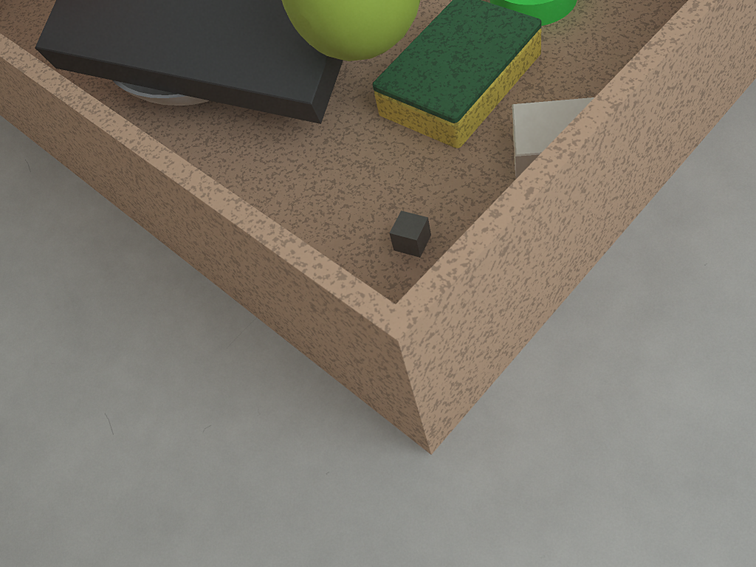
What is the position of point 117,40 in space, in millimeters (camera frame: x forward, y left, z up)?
(512, 174, 162)

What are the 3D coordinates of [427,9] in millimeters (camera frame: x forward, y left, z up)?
(584, -37, 208)

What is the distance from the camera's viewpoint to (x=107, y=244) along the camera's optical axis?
50.9 cm

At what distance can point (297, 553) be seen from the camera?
376 millimetres

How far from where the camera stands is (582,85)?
0.514m

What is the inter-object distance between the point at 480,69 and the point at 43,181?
12.60 inches

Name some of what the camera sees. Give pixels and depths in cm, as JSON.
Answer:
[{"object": "sponge", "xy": [458, 69], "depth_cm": 49.9}]

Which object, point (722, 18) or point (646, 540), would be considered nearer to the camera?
point (646, 540)

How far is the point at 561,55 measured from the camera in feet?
1.750

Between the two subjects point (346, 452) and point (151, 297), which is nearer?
point (346, 452)

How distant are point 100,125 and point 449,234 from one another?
20.5cm

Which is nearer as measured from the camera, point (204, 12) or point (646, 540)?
point (646, 540)

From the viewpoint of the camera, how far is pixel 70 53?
516mm

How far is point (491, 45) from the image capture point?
19.95 inches

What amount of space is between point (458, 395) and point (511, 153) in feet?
0.609

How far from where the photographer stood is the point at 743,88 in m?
0.487

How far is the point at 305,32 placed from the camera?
44.3cm

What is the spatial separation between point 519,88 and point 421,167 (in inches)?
3.64
